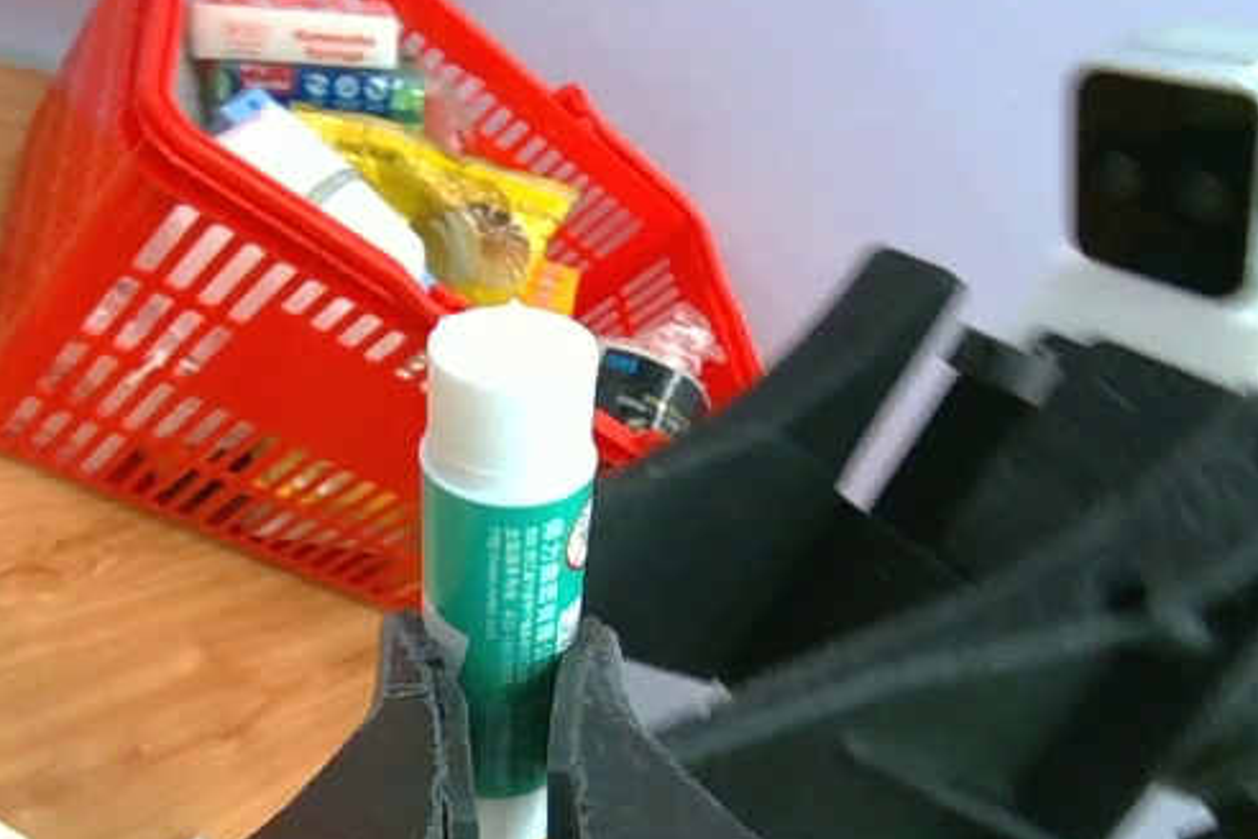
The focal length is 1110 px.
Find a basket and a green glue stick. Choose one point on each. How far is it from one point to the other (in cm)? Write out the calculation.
Basket: pixel (193, 377), depth ≈ 51.4 cm
Green glue stick: pixel (510, 423), depth ≈ 11.1 cm
Gap in the image plane ≈ 16.2 cm
Depth gap = 51.4 − 11.1 = 40.3 cm
Straight-line distance = √(gap in the image plane² + depth gap²) = √(16.2² + 40.3²) = 43.4 cm
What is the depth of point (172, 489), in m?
0.597
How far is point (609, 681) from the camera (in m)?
0.118
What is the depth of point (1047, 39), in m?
0.710
